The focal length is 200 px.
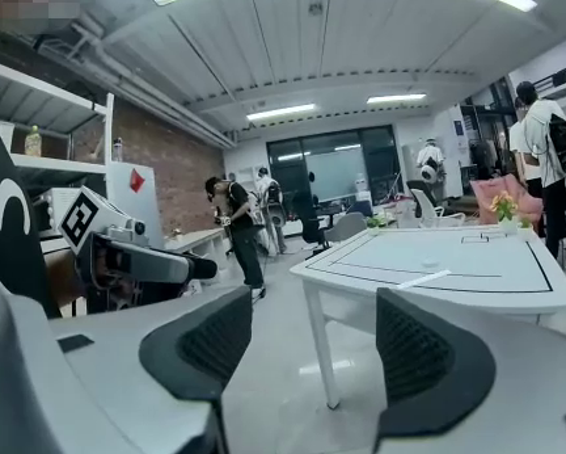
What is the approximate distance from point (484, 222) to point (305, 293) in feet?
7.491

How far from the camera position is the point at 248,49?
1855 mm

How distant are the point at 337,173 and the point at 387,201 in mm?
1542

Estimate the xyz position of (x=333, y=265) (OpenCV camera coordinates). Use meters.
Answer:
(0.180, 0.144, 0.708)

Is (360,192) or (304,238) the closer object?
(304,238)

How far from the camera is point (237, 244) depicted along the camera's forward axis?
7.379 ft

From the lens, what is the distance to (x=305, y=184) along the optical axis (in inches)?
191.00

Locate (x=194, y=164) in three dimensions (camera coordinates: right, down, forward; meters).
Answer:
(-1.723, -1.143, 3.562)

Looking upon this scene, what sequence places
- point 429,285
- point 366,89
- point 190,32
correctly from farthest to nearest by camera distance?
point 366,89, point 190,32, point 429,285

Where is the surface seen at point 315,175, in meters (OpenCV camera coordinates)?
(0.799, -1.294, 4.792)

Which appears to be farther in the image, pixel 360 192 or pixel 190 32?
pixel 360 192

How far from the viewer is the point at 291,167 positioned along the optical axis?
4.786 metres

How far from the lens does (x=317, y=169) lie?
4767 mm

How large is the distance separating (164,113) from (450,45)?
441.3 centimetres

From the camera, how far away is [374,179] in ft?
15.384

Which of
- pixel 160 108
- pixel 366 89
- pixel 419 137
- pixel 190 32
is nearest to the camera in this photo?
pixel 190 32

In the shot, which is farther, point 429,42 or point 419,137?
point 419,137

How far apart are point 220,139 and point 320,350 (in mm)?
4352

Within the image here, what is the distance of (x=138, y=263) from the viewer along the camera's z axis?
18.6 cm

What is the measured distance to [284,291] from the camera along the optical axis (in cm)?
234.1

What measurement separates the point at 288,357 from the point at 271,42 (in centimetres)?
314.9

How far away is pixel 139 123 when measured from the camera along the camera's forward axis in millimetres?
2156

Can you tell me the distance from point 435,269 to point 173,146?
3629 millimetres
